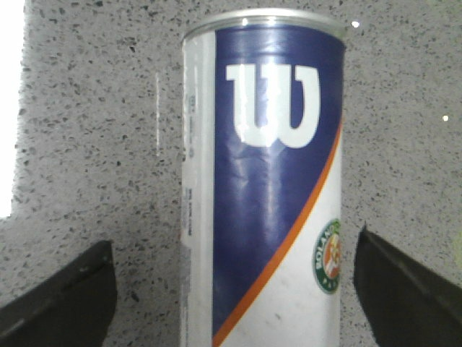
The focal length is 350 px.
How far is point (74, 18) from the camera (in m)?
0.171
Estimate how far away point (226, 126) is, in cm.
12.9
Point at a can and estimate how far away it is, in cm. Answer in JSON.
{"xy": [263, 68], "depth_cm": 12.5}
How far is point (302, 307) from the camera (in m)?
0.134
